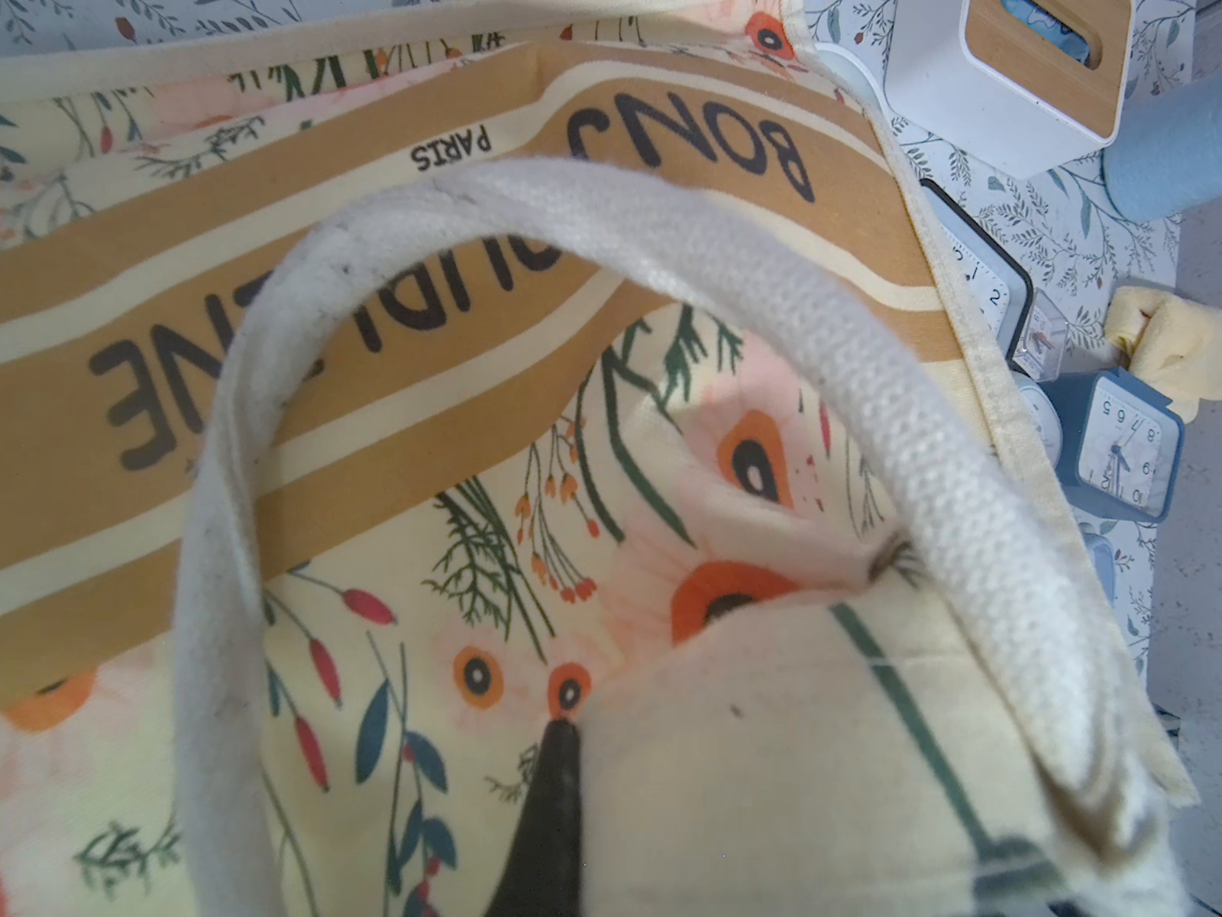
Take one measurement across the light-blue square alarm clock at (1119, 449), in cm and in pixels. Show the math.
True size ≈ 12.9 cm
Endpoints: (1106, 370), (1131, 520)
Apparent size = √((1131 − 1106)² + (520 − 370)²) = 152 px
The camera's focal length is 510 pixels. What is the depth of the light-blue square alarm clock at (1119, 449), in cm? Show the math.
Depth = focal length × true size ÷ apparent size = 510 × 12.9 ÷ 152 = 43.3 cm
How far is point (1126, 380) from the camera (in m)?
0.44
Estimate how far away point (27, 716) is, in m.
0.14
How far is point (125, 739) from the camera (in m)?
0.14
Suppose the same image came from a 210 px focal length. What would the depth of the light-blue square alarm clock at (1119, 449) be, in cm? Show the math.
Depth = focal length × true size ÷ apparent size = 210 × 12.9 ÷ 152 = 17.8 cm
